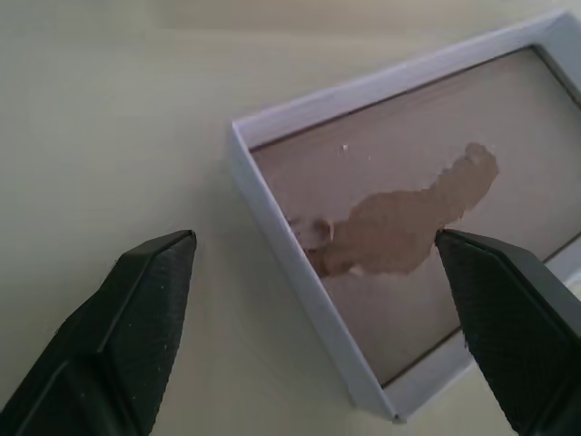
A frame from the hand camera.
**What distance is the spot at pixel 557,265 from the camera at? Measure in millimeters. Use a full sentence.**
The distance from the camera to the spot at pixel 557,265 is 157 millimetres.

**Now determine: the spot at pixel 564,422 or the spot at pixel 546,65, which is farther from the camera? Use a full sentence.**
Of the spot at pixel 564,422 and the spot at pixel 546,65, the one farther from the camera is the spot at pixel 546,65.

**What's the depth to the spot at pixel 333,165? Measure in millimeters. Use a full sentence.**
The picture puts the spot at pixel 333,165 at a depth of 144 millimetres.

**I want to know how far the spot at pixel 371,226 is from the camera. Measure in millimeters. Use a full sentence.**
Seen from the camera, the spot at pixel 371,226 lies at a depth of 137 millimetres.

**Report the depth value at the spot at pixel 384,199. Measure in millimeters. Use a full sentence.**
From the lens, the spot at pixel 384,199 is about 144 millimetres away.

